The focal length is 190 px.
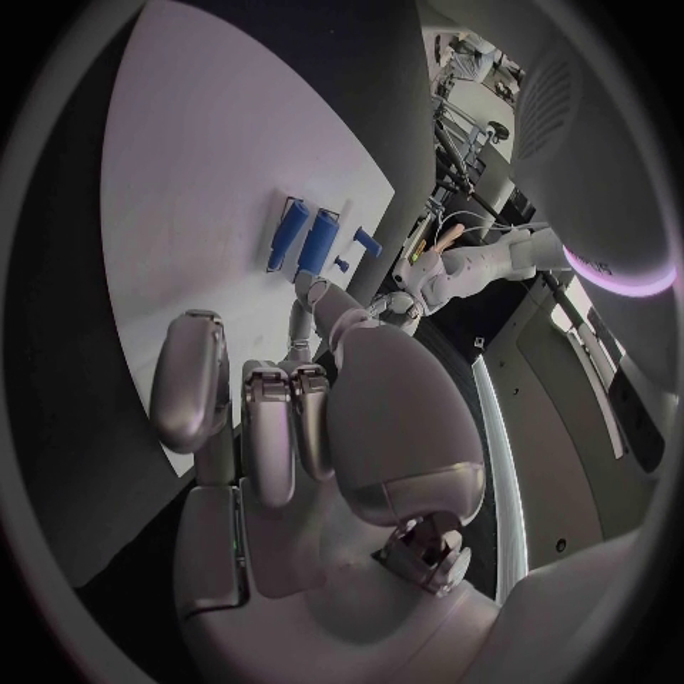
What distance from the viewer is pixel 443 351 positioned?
2.060 metres

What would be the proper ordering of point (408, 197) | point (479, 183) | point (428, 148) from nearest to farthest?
point (428, 148) → point (408, 197) → point (479, 183)

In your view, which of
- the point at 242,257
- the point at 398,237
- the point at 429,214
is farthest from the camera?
the point at 429,214

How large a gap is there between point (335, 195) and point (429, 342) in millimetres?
2012

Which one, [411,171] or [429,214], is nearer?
[411,171]

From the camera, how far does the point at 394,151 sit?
0.753 feet

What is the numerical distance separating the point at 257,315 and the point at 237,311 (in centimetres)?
3.2

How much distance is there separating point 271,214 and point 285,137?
50 millimetres

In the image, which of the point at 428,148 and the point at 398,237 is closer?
the point at 428,148

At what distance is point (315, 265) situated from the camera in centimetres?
18.0

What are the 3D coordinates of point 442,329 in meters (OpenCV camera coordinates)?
(1.469, -0.131, 2.456)

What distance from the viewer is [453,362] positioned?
206.6 cm

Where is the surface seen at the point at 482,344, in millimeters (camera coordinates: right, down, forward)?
(2063, 30, 2281)

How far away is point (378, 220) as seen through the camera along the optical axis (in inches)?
13.09

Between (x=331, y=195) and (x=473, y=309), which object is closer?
(x=331, y=195)

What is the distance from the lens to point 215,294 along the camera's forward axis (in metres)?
0.133

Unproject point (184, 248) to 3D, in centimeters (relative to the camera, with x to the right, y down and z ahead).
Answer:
(-9.4, -4.6, 8.9)

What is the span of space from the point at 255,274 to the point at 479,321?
2.930 metres

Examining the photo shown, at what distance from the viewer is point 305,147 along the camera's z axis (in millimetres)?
119

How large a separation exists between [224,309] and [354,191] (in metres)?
0.185

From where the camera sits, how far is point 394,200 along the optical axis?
0.350 metres

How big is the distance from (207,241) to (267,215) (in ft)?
0.167

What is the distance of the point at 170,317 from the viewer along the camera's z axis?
105 millimetres
